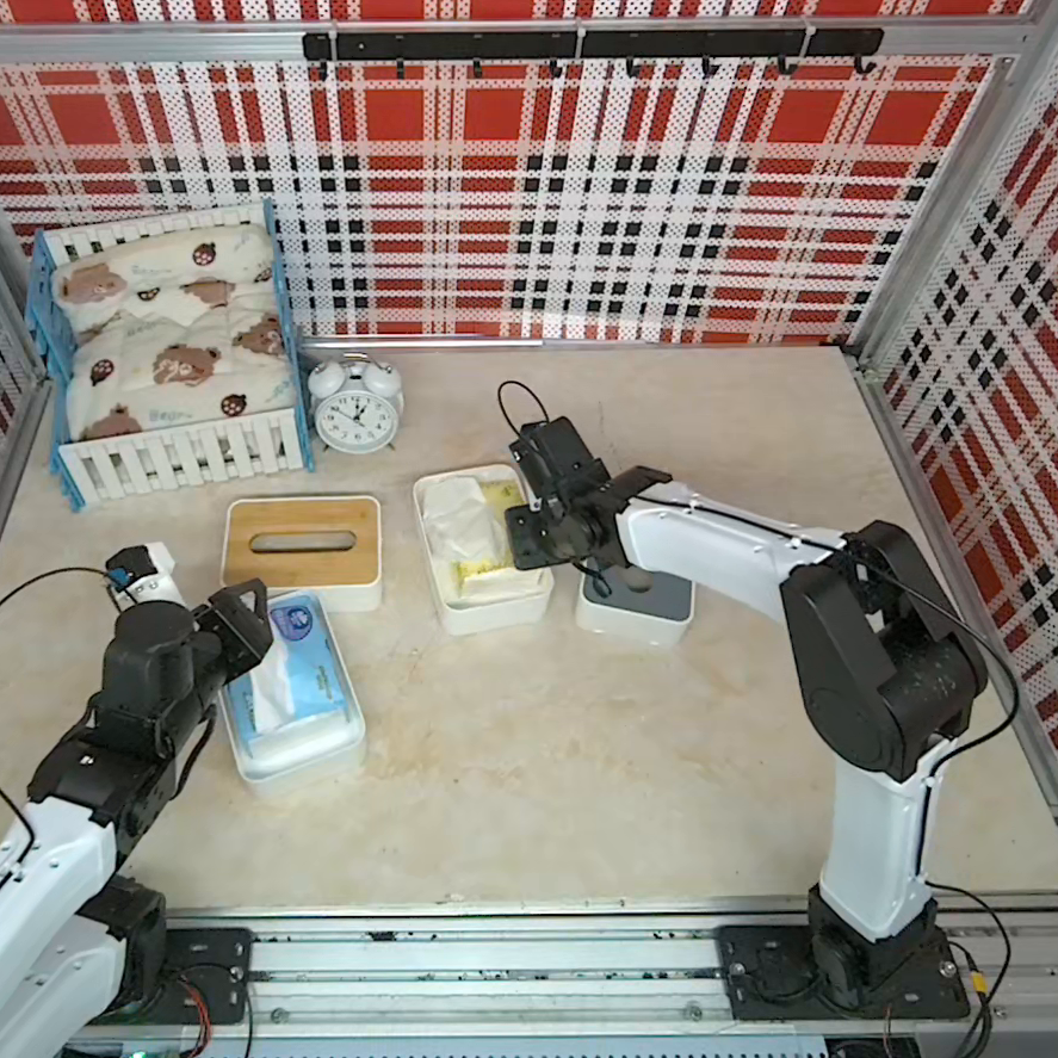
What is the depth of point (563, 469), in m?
0.78
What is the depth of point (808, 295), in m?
1.21
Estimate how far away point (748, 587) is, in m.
0.59
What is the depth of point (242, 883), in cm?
80.6
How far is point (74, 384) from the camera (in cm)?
108.6
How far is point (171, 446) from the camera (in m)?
1.03
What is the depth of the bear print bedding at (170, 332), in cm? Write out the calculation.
Real size ≈ 24.0 cm
Opposite edges: (155, 239), (186, 424)
Size in the image = sqrt((186 - 155)^2 + (424 - 239)^2) = 188 px
Focal length ≈ 870 px
Depth = focal length * real size / size in the image = 870 * 24.0 / 188 = 111.1 cm
